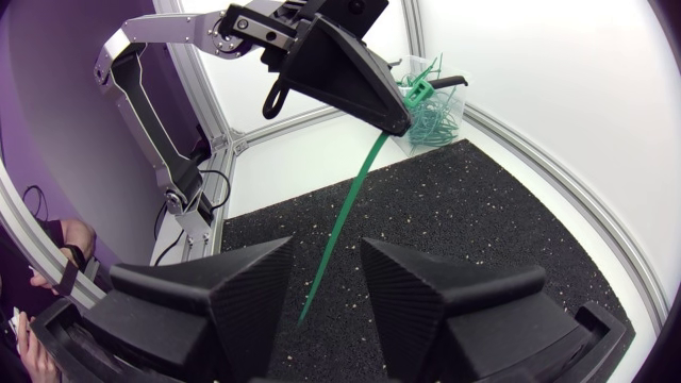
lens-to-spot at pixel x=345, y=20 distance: 16 centimetres
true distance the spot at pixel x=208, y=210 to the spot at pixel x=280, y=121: 42 centimetres
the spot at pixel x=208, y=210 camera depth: 45 centimetres
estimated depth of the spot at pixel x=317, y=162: 60 centimetres
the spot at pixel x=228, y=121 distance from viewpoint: 74 centimetres
